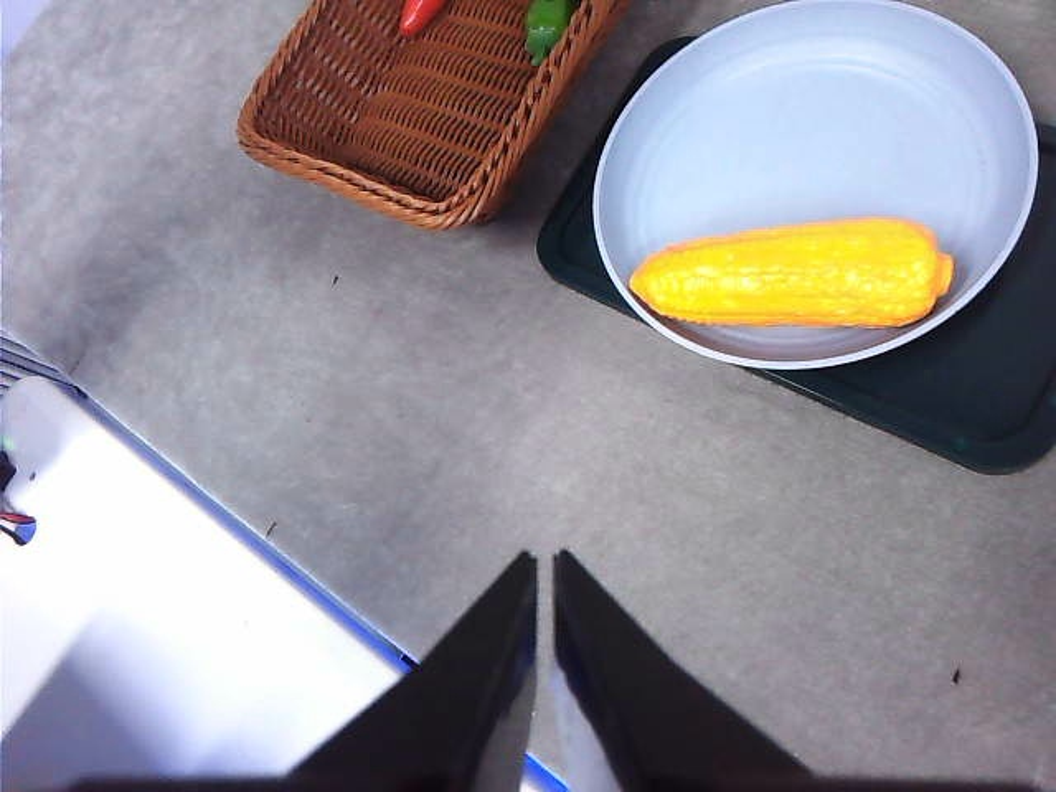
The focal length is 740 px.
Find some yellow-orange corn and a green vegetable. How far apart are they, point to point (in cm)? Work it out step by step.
Yellow-orange corn: pixel (870, 271), depth ≈ 30.8 cm
Green vegetable: pixel (540, 25), depth ≈ 41.2 cm
Difference in the image plane ≈ 20.5 cm
Depth difference = 41.2 − 30.8 = 10.4 cm
Total distance = √(difference in the image plane² + depth difference²) = √(20.5² + 10.4²) = 23.0 cm
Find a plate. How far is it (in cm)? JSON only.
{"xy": [809, 111], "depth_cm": 38.9}
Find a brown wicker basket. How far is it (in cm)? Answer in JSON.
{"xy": [416, 127], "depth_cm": 46.5}
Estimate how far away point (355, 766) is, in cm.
6.6
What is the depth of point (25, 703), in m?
0.440
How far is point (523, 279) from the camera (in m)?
0.424
